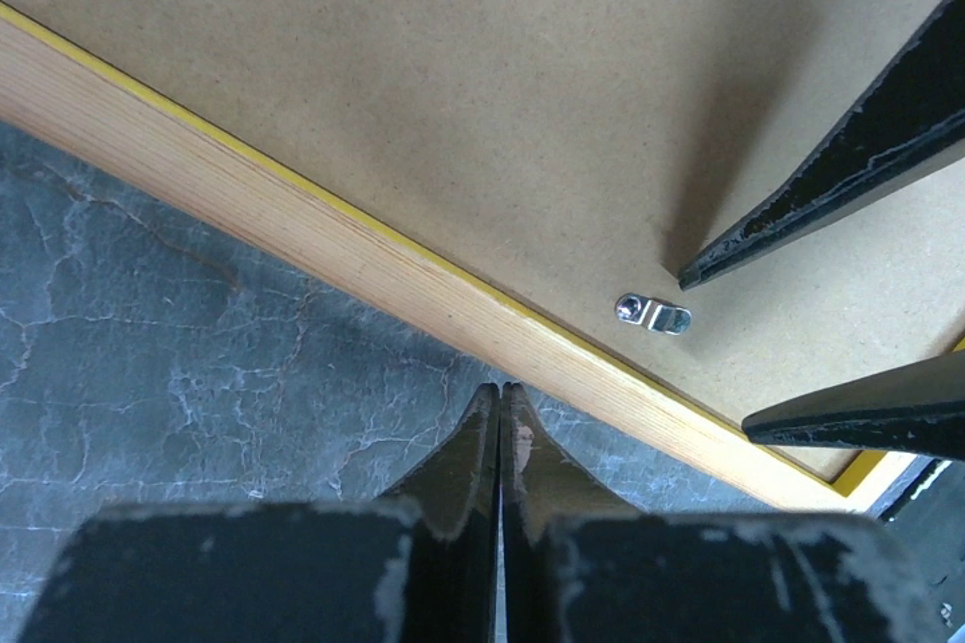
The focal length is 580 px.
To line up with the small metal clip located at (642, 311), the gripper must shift right.
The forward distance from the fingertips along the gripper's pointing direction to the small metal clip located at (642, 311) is 2 cm.
